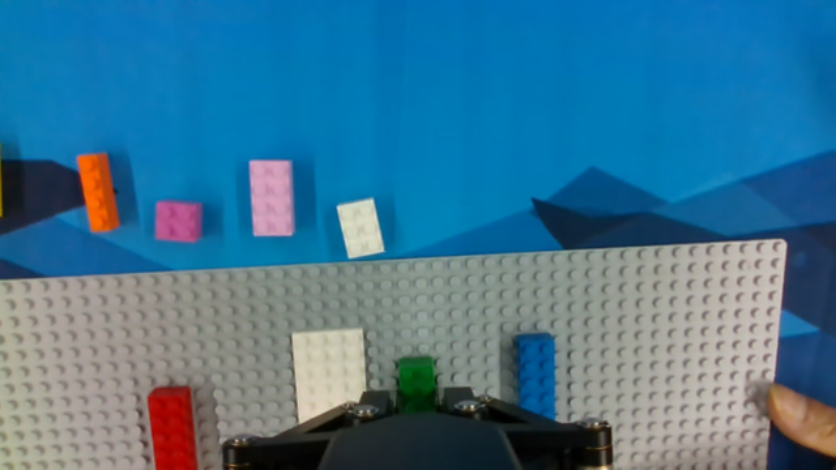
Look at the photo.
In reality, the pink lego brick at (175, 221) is 1.8 cm wide.
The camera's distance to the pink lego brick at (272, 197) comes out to 25.2 cm.
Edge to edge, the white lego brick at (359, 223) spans 1.6 cm.
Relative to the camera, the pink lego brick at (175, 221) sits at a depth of 25.2 cm.
